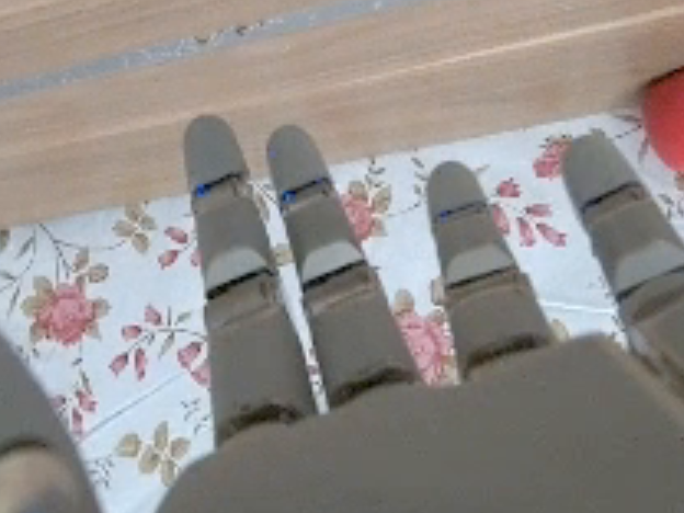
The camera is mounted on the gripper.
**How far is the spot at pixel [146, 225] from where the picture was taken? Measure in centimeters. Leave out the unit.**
69.4

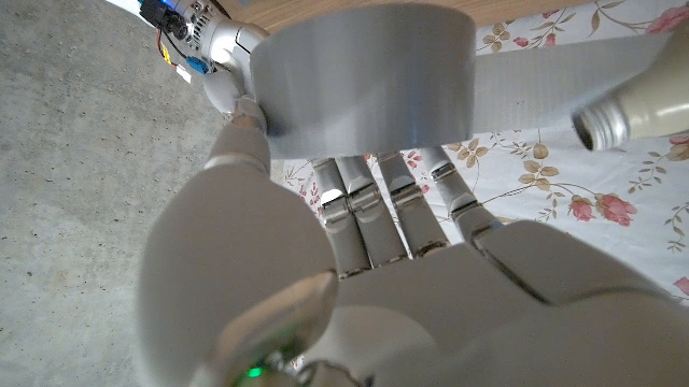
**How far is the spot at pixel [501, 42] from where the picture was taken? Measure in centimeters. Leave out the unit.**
43.6

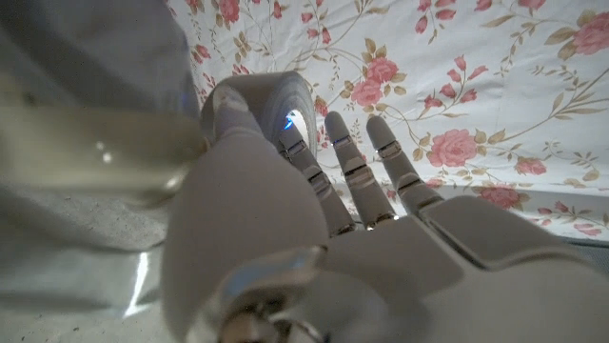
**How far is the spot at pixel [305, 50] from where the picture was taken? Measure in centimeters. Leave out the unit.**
43.8

